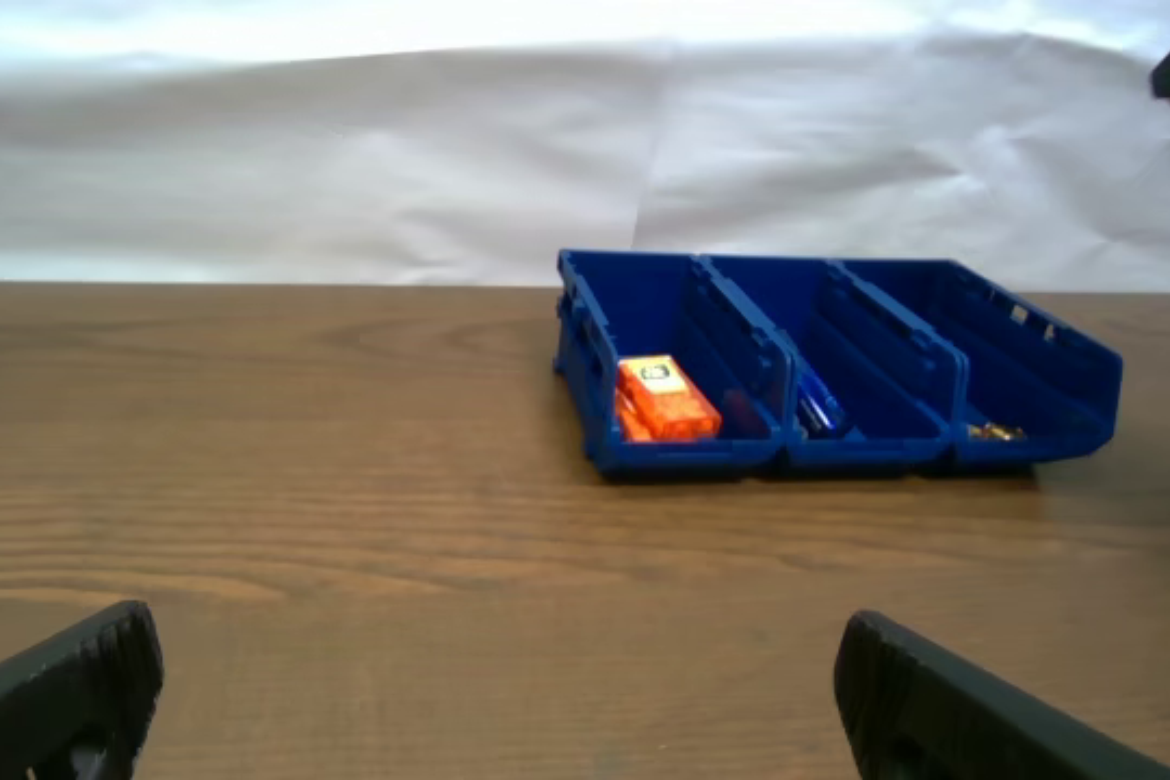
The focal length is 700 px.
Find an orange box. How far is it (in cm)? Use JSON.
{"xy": [679, 414], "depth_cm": 38.5}
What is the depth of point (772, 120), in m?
0.568
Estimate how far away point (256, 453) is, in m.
0.406
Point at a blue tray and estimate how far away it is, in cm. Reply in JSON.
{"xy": [939, 360], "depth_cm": 39.0}
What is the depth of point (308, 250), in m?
0.596
